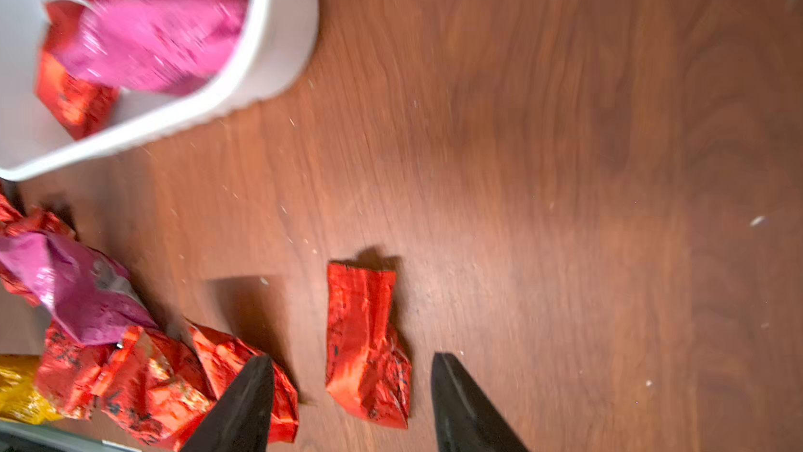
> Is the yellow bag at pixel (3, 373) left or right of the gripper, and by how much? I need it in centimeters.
left 30.3 centimeters
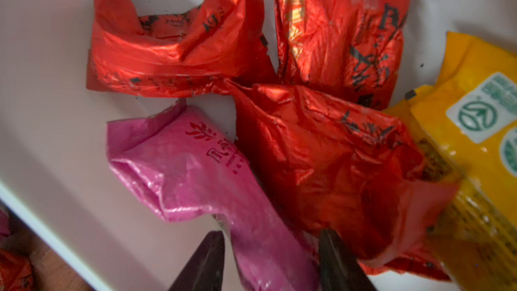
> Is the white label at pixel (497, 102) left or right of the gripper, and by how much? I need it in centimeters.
right 7.2 centimeters
